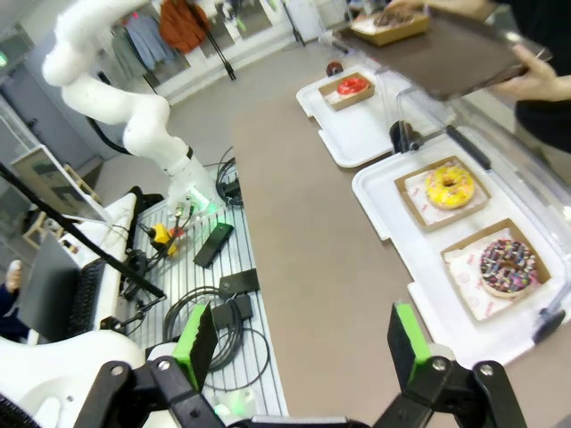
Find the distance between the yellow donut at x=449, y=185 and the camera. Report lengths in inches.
It's 21.3 in away.

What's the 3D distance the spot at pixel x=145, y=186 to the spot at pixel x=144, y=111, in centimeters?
Somewhere around 231.6 cm.

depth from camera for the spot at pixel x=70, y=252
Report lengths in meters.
Estimated at 1.187 m.

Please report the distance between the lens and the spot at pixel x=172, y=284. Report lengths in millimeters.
924 mm.

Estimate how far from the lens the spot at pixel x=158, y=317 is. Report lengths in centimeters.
That's 86.2 cm.

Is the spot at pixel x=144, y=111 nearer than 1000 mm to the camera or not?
Yes.

